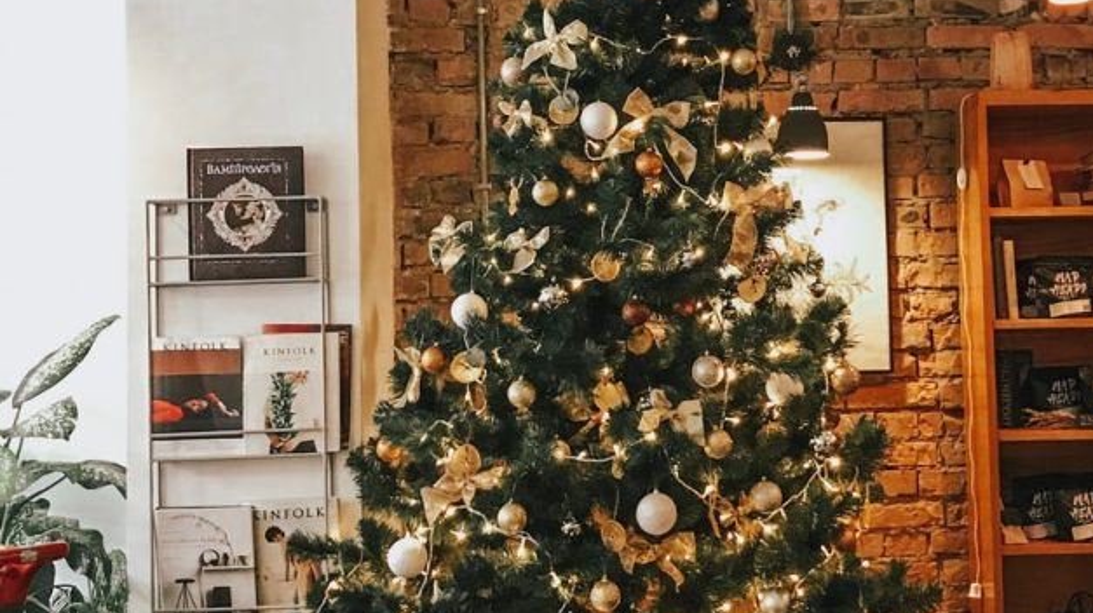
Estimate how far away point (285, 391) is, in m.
3.453
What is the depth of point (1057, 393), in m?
3.973
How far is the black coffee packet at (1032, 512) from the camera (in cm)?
395.9
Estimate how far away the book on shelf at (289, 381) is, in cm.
349.4
